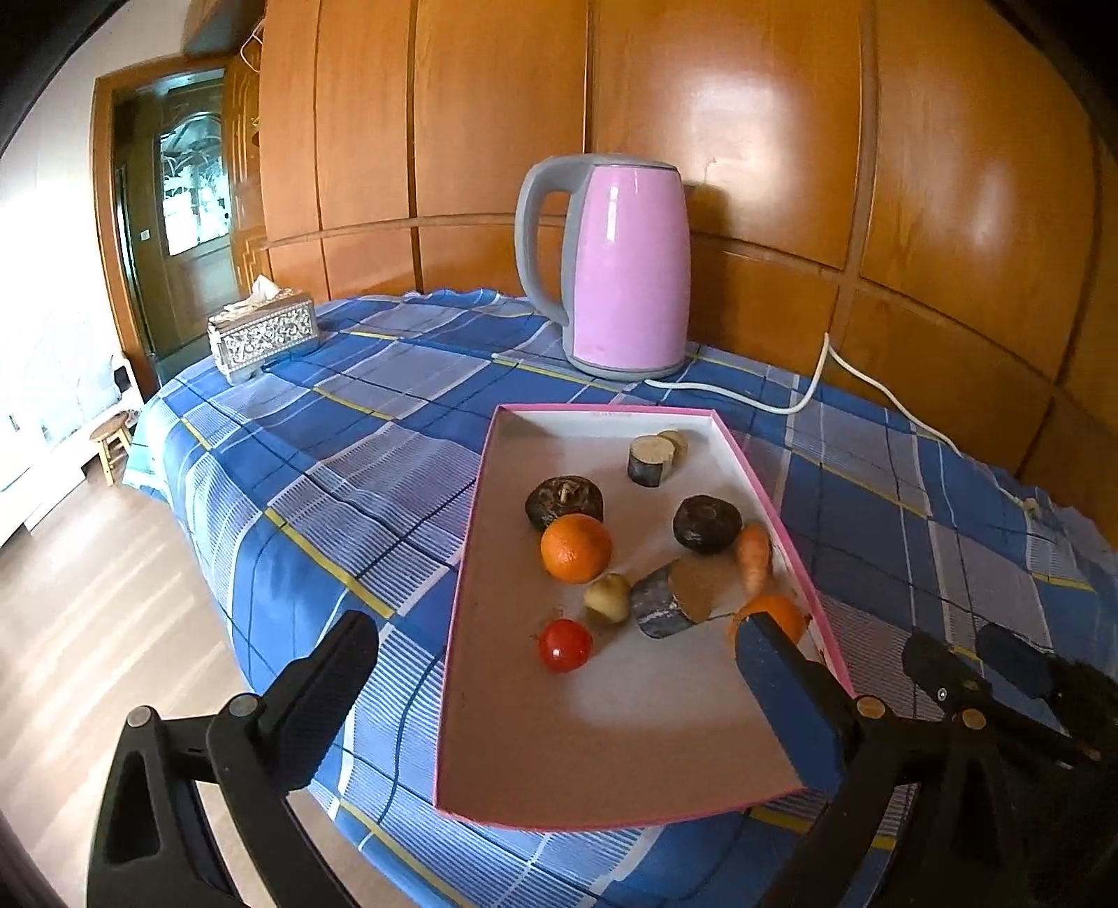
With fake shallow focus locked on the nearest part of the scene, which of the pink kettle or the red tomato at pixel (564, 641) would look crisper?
the red tomato

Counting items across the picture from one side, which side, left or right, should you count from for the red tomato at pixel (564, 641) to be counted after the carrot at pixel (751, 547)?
right

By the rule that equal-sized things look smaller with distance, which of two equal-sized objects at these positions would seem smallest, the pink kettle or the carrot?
the pink kettle

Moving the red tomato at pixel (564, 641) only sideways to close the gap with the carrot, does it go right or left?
right

